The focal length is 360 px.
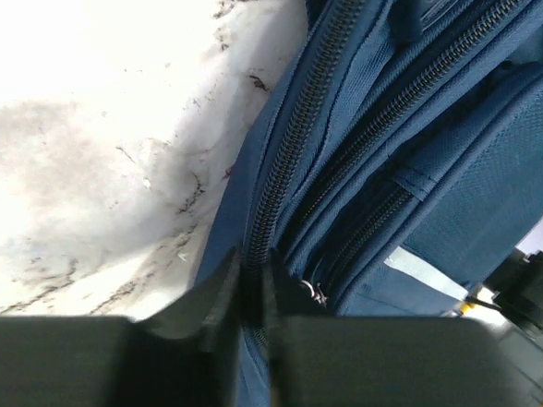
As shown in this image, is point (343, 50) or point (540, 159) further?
point (540, 159)

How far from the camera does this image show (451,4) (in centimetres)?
11.2

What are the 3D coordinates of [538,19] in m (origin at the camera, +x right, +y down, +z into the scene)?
(0.086, -0.059, 0.116)

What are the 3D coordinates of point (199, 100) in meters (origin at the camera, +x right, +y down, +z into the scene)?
(-0.023, -0.034, 0.119)

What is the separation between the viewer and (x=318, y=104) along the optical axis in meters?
0.10

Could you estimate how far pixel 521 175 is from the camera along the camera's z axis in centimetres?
17.7

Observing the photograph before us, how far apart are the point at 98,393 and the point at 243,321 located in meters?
0.08

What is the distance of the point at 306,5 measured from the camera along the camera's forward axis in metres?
0.12

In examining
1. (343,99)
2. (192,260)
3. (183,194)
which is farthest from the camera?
(192,260)

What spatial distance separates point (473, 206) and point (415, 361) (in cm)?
16.5

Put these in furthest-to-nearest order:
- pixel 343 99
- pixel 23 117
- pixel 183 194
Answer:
pixel 183 194 → pixel 343 99 → pixel 23 117

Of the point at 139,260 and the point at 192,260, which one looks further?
the point at 192,260

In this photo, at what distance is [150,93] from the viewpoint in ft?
0.35

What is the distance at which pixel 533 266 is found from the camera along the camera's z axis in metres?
0.41

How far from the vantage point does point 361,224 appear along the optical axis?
0.14 m

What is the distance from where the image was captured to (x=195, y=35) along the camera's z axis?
0.10 meters

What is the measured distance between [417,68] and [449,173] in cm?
4.0

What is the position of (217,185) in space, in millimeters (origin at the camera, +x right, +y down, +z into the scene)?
(-22, -7, 147)

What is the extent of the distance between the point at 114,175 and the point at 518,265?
1.545 ft

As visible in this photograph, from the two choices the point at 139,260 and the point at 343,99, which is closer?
the point at 343,99

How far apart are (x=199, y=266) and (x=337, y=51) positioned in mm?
110

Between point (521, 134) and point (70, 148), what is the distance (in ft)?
0.55

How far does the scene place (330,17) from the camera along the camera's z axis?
0.310 ft
